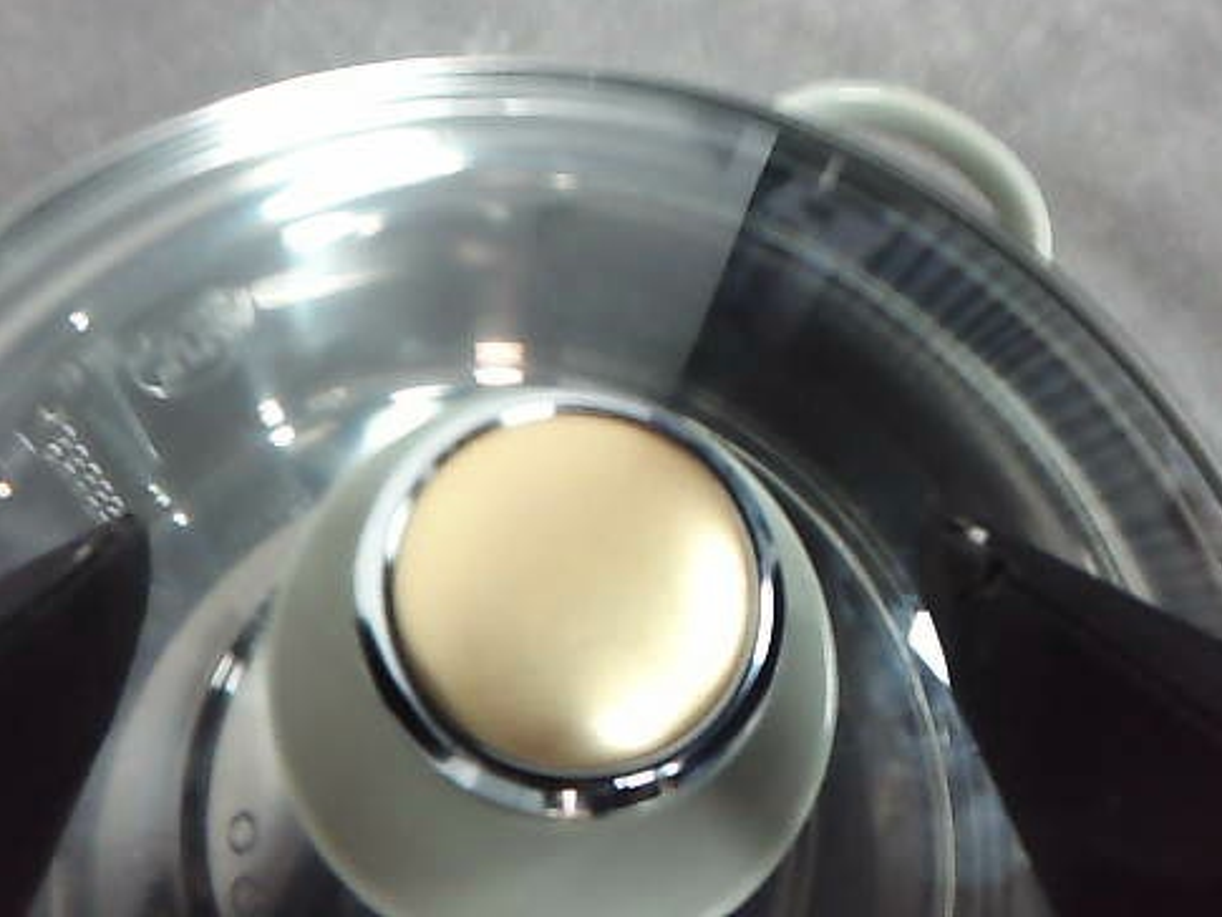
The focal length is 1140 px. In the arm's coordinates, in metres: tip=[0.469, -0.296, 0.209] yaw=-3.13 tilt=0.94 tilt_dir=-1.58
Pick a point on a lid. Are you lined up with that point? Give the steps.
Lid: pixel (469, 542)
Where the gripper would land, going straight down: (534, 545)
Offset right in the picture ≈ -0.008 m
Offset up in the picture ≈ -0.001 m
Picture right, in the arm's axes = (cos(yaw), sin(yaw)) = (cos(-3.13), sin(-3.13)) = (-1.000, -0.012)
Picture up, in the arm's axes = (-sin(yaw), cos(yaw)) = (0.012, -1.000)
Move = offset right × picture right + offset up × picture up = -0.008 × (-1.000, -0.012) + (-0.001) × (0.012, -1.000) = (0.008, 0.001) m
New position = tip + move = (0.469, -0.296) + (0.008, 0.001) = (0.477, -0.295) m
Distance to move = √(0.008² + 0.001²) = 0.008 m
Lined up (within 0.02 m)? 0.008 < 0.02, so yes
